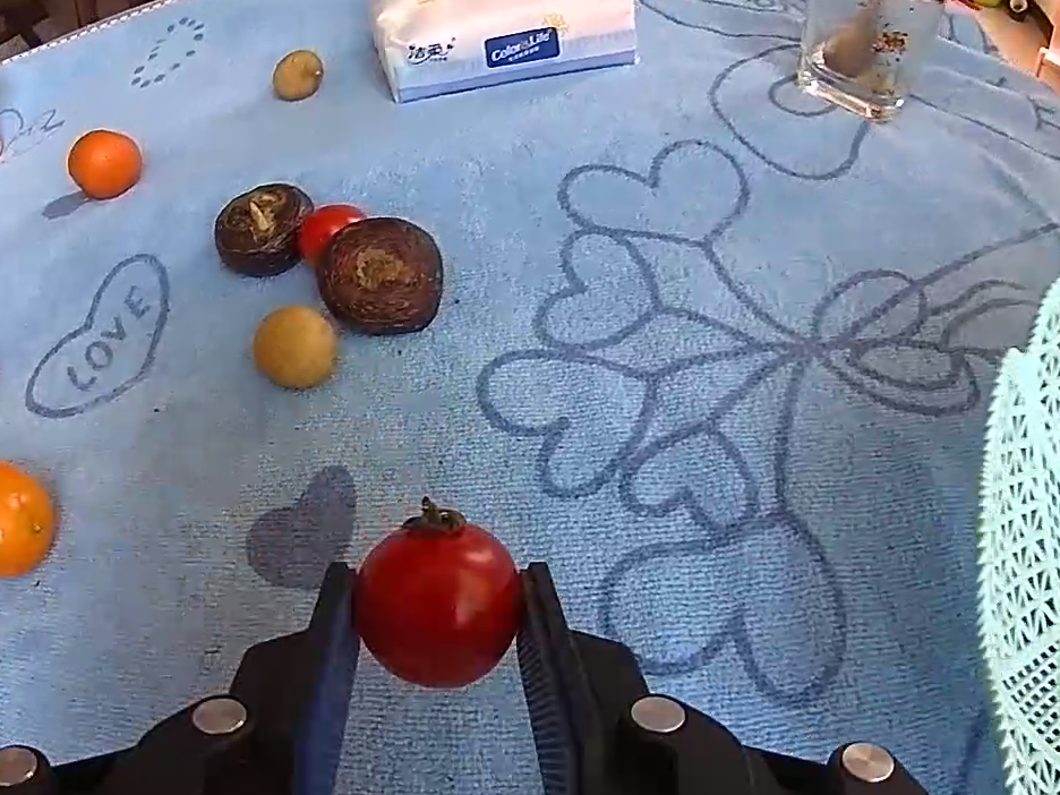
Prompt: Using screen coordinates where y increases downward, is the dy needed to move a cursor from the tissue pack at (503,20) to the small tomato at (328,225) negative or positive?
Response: positive

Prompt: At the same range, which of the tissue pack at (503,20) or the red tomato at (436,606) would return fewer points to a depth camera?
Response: the red tomato

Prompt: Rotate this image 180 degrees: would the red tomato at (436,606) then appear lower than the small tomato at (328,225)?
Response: no

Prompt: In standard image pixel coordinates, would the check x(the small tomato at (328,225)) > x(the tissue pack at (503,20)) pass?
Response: no

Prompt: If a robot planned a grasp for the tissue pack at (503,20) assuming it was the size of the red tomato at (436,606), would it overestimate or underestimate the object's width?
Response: underestimate

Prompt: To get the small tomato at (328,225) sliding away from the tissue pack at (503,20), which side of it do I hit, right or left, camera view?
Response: right

